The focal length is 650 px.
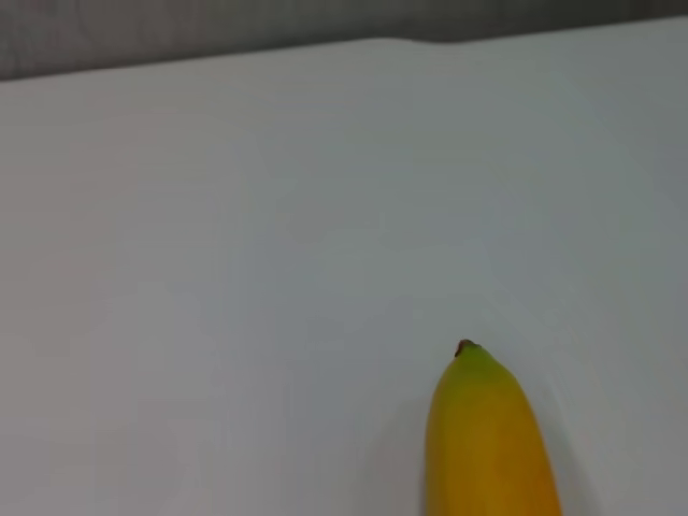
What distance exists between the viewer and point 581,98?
0.388m

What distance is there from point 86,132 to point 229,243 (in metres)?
0.158

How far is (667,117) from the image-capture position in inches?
14.38

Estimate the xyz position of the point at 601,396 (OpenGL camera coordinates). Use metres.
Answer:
(0.094, -0.048, -0.235)

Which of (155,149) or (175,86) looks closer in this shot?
(155,149)

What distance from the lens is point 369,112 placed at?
0.397 metres

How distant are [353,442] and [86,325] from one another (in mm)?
129

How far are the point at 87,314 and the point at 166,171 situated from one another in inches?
4.33

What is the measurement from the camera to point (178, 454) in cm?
23.0

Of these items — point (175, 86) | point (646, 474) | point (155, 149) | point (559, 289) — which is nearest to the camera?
point (646, 474)

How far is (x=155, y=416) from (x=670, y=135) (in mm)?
295

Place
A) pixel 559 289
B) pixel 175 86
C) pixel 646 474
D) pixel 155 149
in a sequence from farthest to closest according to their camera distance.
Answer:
pixel 175 86, pixel 155 149, pixel 559 289, pixel 646 474

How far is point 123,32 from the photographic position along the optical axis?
467 mm

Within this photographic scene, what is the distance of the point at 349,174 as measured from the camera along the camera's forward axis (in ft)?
1.144

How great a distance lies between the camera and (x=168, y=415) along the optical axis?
242mm

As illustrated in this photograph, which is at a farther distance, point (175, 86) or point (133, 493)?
point (175, 86)

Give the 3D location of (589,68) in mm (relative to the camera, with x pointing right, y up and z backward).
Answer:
(158, 121, -414)

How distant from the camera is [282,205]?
0.333m

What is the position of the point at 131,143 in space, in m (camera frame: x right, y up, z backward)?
(-0.123, 0.070, -0.394)

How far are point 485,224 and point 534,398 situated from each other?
3.91 inches

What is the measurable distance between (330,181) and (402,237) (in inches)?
2.37

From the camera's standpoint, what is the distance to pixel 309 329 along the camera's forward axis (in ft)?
0.880

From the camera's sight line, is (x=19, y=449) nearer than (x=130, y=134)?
Yes
